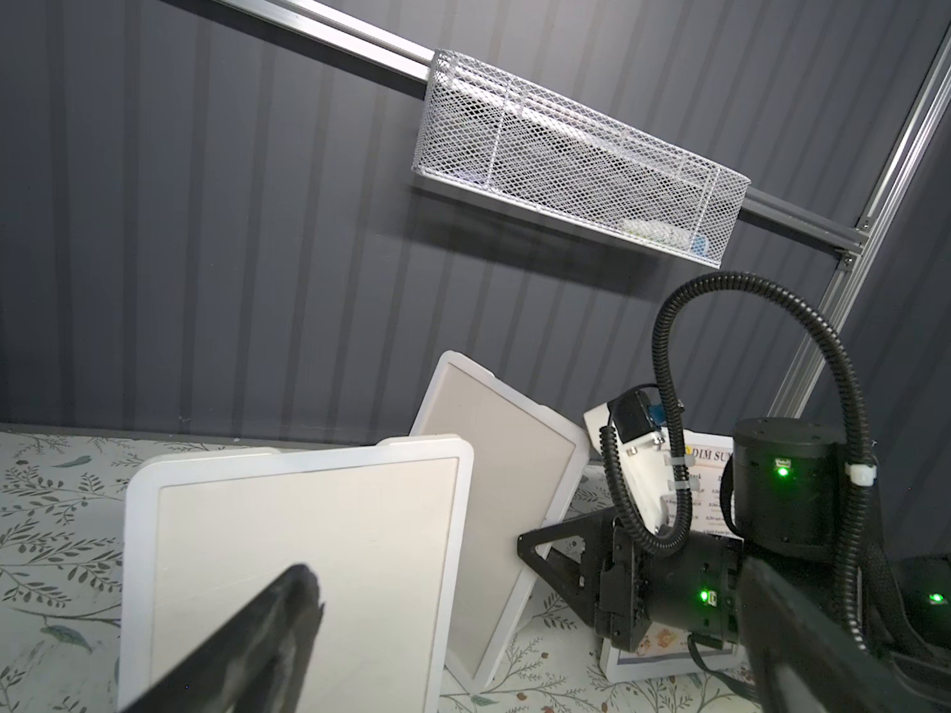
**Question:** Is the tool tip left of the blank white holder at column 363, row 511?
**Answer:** no

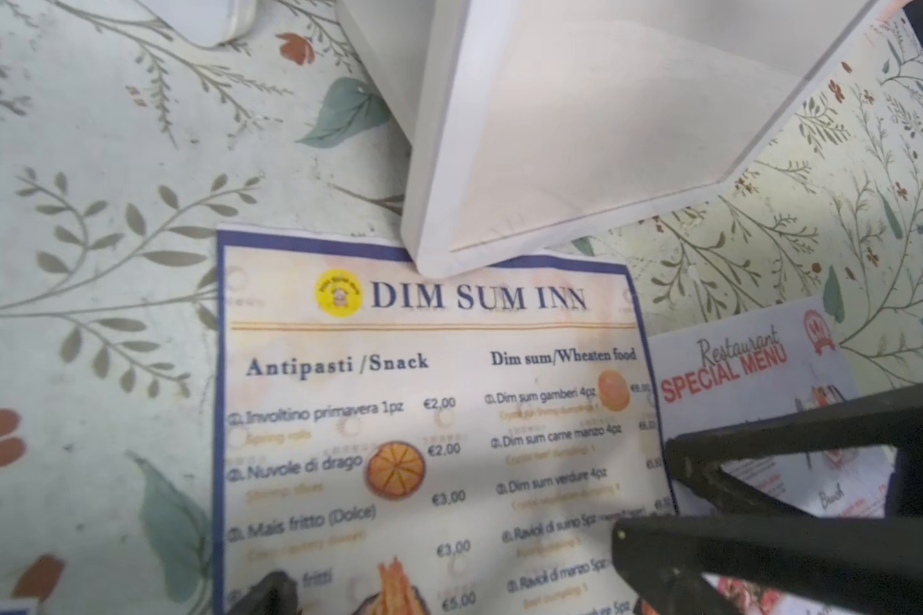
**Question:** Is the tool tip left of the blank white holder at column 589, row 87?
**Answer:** yes

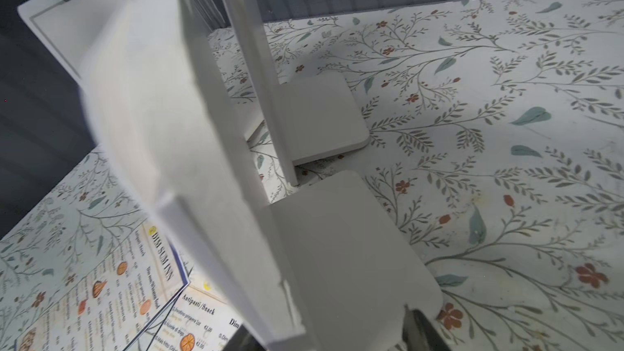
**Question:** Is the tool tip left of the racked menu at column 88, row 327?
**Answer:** no

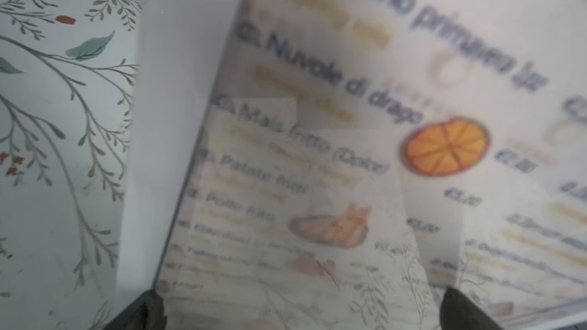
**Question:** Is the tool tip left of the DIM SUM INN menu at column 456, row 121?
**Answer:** yes

